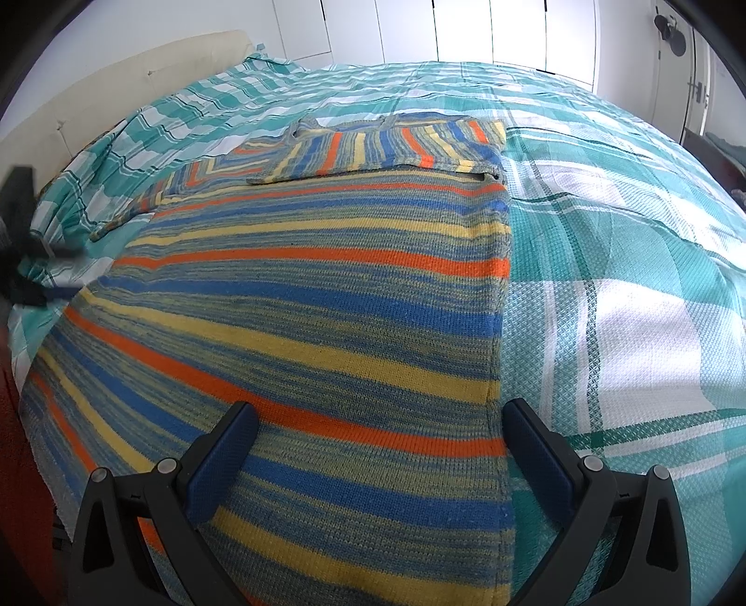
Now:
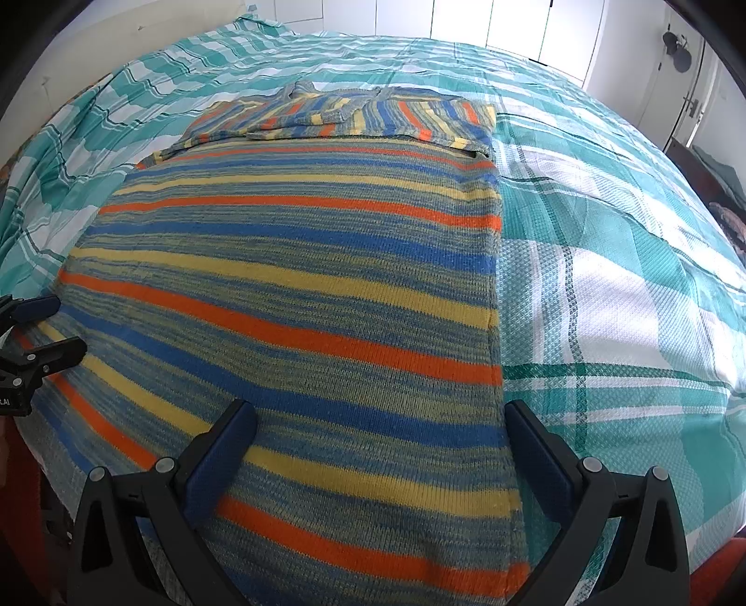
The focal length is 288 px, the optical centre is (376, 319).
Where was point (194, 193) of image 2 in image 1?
[191, 248]
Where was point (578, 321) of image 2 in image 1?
[601, 376]
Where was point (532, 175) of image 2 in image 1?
[548, 192]
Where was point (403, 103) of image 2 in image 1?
[407, 130]
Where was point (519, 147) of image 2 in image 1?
[532, 162]
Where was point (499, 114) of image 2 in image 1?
[509, 129]
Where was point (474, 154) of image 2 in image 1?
[482, 176]
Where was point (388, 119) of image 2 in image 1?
[389, 149]
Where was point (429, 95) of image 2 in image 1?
[434, 118]
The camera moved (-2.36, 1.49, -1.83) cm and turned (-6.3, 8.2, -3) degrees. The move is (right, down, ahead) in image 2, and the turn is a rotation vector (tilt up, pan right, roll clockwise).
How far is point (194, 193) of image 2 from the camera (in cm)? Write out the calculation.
Same point in image 1: (191, 248)
Lens distortion: too large to triangulate
Depth ≈ 17.2 cm
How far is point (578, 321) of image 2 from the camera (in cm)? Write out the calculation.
Same point in image 1: (601, 376)
Lens distortion: too large to triangulate
Depth ≈ 11.2 cm
